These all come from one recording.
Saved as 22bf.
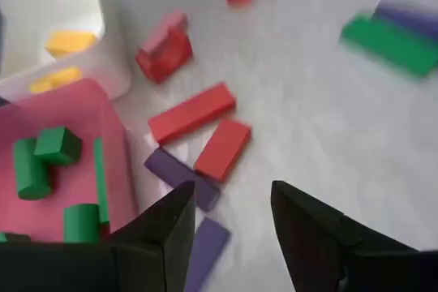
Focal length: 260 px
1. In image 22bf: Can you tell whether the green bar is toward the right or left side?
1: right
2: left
1: right
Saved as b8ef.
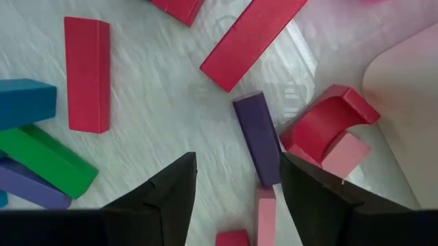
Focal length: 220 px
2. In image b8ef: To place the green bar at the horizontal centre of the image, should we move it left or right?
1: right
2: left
1: right
